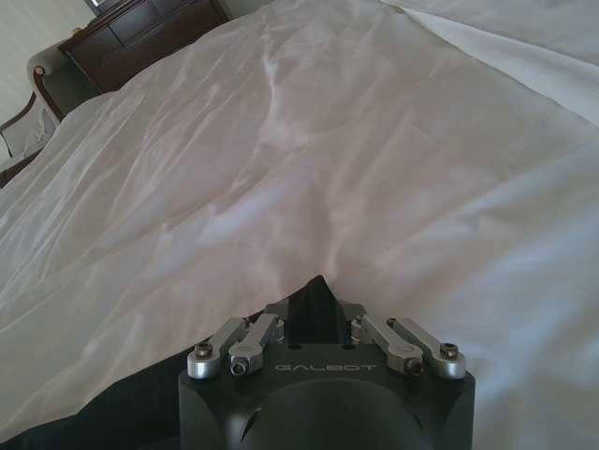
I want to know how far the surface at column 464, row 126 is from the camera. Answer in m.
0.294
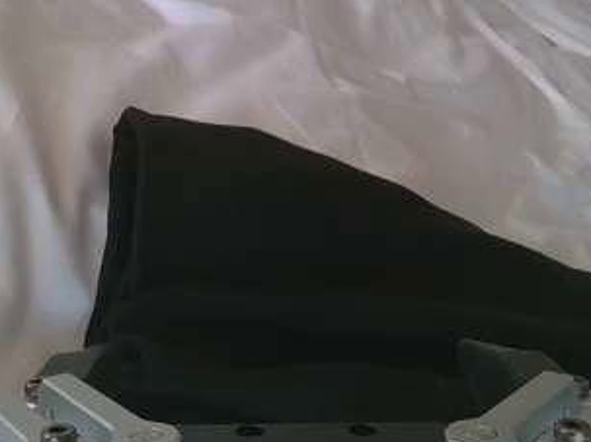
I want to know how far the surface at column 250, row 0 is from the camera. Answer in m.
0.586
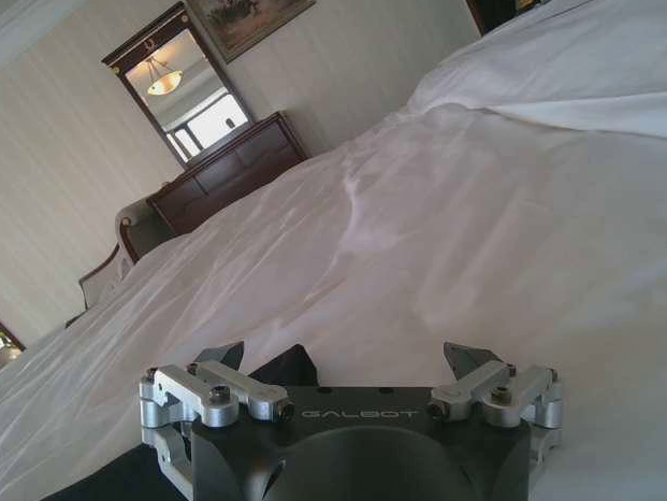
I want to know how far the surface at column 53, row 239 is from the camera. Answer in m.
3.567
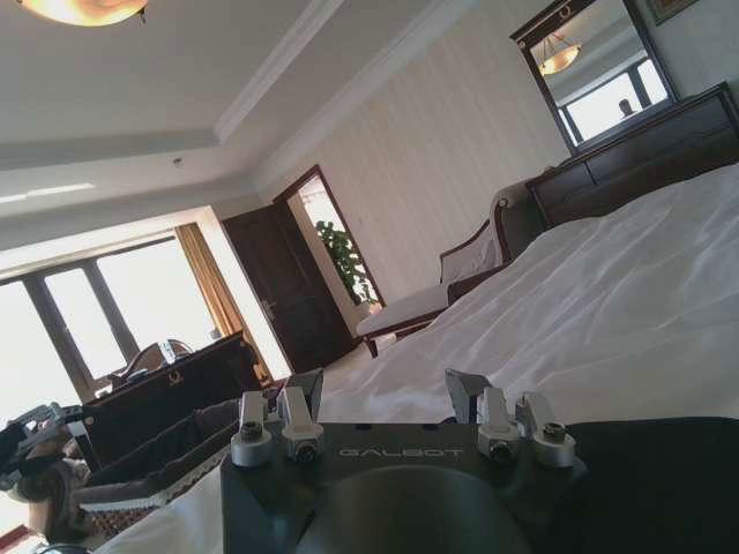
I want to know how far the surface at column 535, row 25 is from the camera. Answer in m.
3.121
